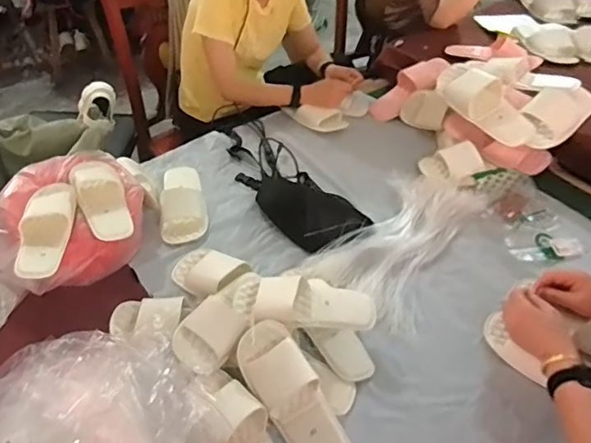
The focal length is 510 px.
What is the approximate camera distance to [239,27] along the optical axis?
1339mm

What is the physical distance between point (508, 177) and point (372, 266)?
1.223ft

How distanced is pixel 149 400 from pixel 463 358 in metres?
0.52

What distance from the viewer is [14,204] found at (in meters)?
0.89

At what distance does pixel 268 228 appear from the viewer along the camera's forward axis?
1.09m

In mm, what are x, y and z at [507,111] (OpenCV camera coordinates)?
(428, -234, 1199)

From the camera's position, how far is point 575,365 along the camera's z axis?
32.54 inches

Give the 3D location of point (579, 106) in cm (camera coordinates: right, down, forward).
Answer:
(57.3, -24.3, 122.2)

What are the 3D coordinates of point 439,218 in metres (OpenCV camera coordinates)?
(0.280, -0.008, 1.142)

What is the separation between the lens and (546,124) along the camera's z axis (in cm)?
119.5

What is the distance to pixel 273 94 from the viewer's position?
139.9 centimetres

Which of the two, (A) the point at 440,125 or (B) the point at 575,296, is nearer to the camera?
(B) the point at 575,296

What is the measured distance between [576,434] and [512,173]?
1.832 feet

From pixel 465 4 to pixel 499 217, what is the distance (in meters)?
0.67

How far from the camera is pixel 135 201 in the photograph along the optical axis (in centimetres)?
96.3

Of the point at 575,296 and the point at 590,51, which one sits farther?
the point at 590,51

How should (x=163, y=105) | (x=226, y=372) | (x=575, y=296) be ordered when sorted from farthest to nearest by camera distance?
(x=163, y=105)
(x=575, y=296)
(x=226, y=372)

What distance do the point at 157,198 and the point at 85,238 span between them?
0.23 m

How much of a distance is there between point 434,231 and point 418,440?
0.42m

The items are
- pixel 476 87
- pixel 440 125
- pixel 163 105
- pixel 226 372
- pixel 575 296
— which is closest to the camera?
pixel 226 372

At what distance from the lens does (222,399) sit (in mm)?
766

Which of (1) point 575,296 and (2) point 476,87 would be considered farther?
(2) point 476,87

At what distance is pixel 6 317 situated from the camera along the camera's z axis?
2.803 feet
